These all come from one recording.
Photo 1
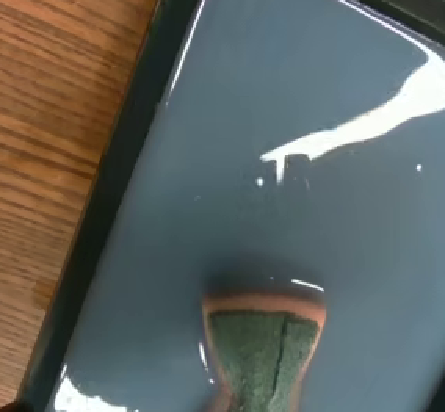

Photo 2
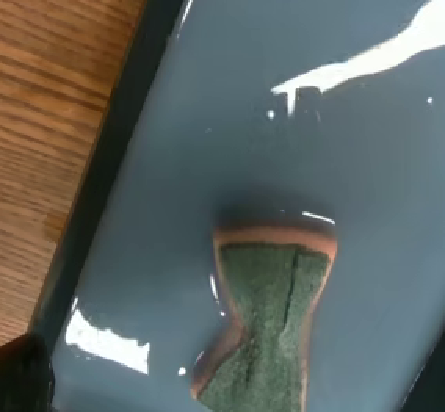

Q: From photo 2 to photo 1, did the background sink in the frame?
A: yes
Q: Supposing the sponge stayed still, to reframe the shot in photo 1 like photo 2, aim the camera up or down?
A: down
